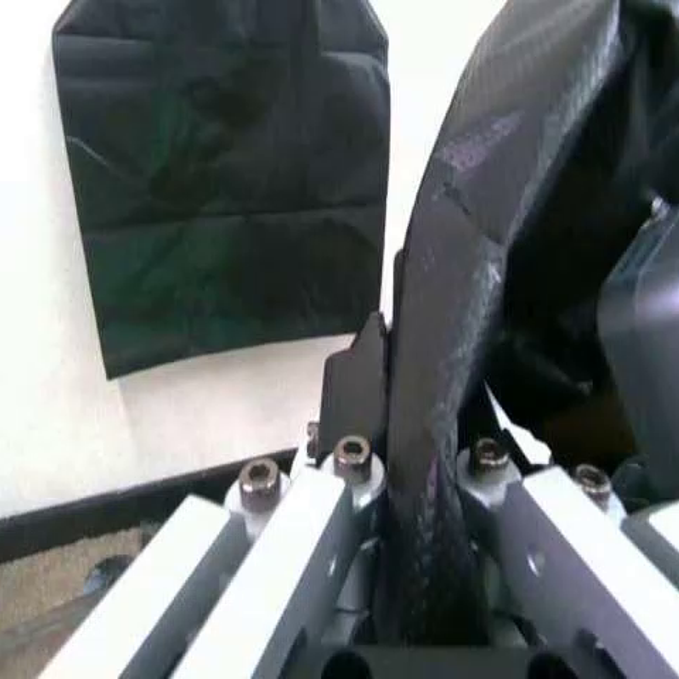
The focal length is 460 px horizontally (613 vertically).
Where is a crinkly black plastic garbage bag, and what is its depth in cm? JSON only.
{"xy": [228, 120], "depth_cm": 42.8}
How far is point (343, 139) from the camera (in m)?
0.48
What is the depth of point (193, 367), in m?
0.55
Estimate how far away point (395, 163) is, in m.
0.54
